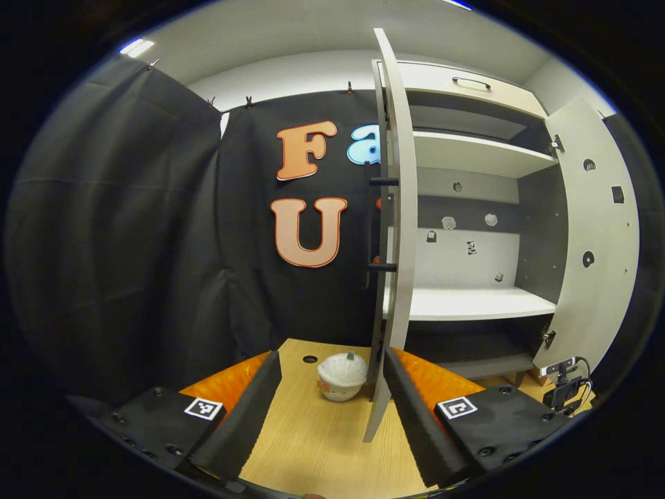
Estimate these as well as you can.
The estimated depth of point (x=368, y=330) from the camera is 34.7 inches.
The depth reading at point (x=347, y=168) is 33.5 inches.
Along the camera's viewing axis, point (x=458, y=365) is 17.1 inches out.
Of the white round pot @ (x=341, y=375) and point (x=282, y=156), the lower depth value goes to the white round pot @ (x=341, y=375).
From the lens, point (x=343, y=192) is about 33.8 inches away.
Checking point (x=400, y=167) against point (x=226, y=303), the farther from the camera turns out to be point (x=226, y=303).
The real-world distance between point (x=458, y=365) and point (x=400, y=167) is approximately 22.2 inches.
